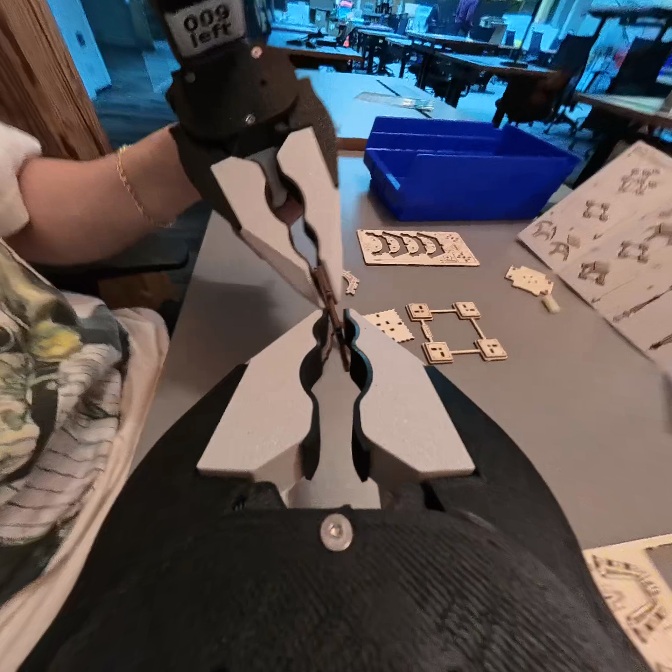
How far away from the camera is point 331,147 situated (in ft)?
0.54

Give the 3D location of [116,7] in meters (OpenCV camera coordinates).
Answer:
(-2.833, -4.243, 3.642)

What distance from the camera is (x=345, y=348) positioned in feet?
0.50

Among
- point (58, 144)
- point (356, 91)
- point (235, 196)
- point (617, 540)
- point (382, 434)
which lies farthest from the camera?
point (356, 91)

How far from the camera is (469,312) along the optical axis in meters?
0.32

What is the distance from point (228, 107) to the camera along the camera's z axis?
161 millimetres

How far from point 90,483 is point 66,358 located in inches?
3.88

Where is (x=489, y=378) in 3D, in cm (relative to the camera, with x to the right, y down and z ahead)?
(14.7, 4.1, 27.1)

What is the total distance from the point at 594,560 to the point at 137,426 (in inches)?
13.75

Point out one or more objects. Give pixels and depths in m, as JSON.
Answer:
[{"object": "blue bin", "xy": [469, 170], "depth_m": 0.417}, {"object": "punched sheet", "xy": [417, 247], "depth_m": 0.415}, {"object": "thin strip", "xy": [336, 327], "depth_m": 0.148}]

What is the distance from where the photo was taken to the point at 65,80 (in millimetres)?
585

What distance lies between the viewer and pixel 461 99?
399.2cm

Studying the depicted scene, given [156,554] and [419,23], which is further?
[419,23]

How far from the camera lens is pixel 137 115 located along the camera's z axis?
3.14m

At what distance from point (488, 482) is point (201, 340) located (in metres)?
0.27

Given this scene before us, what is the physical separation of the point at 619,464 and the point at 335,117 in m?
0.96

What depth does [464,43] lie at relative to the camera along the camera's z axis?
3.14 m

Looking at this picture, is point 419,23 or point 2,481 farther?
point 419,23
